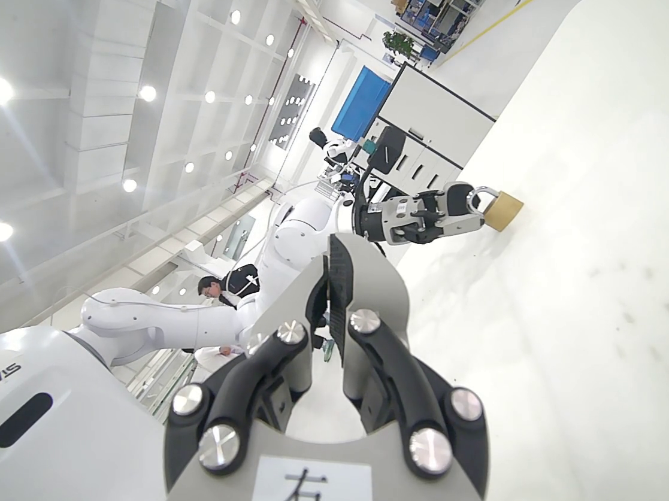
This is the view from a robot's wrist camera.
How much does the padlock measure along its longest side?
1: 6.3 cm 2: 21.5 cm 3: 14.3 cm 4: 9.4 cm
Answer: 1
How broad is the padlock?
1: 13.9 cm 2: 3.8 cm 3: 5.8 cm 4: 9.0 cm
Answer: 2
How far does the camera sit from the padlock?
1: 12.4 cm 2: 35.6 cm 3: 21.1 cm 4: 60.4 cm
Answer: 2
